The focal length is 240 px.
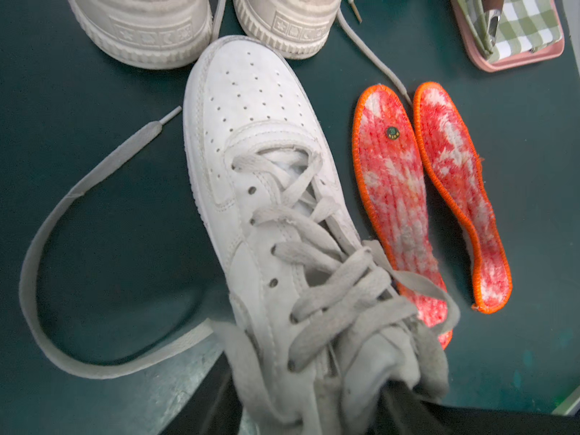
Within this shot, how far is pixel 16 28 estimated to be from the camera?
0.144 m

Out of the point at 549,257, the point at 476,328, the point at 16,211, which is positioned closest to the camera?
the point at 16,211

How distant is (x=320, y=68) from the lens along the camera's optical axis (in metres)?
0.205

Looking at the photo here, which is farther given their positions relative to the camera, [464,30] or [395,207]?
[464,30]

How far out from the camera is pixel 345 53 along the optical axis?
21.5 cm

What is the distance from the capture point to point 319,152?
139mm

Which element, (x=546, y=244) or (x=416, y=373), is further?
(x=546, y=244)

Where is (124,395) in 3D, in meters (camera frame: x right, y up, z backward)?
(-0.094, -0.095, -0.146)

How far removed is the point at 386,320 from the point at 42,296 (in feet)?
0.572

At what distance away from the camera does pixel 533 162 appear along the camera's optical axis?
0.295 meters

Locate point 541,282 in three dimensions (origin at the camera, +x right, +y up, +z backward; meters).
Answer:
(0.308, -0.074, -0.280)

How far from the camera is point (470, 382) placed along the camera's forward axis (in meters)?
0.230

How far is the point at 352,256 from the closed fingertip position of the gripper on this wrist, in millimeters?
39

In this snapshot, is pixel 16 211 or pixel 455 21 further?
pixel 455 21

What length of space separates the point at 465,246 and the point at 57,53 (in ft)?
1.162

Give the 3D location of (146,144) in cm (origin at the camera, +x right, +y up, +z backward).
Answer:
(-9.1, 4.4, -16.0)

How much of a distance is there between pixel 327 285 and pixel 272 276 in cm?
2.2

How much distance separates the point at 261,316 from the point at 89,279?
0.381 ft

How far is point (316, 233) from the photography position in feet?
0.351

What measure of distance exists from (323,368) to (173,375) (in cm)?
12.4

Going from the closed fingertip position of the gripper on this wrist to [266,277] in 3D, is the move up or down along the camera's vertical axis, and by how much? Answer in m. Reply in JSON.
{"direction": "up", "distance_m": 0.026}

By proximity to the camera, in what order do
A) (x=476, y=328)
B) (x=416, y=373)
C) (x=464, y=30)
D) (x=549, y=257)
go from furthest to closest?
(x=549, y=257) > (x=464, y=30) > (x=476, y=328) > (x=416, y=373)

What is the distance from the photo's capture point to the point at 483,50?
255 millimetres

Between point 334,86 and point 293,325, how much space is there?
0.631ft

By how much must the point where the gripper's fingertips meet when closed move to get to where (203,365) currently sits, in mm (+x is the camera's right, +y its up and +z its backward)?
(-60, -39, -64)

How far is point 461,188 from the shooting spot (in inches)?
9.02

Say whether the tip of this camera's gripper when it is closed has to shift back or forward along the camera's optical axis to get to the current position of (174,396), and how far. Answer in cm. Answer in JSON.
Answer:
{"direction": "forward", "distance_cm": 5.7}
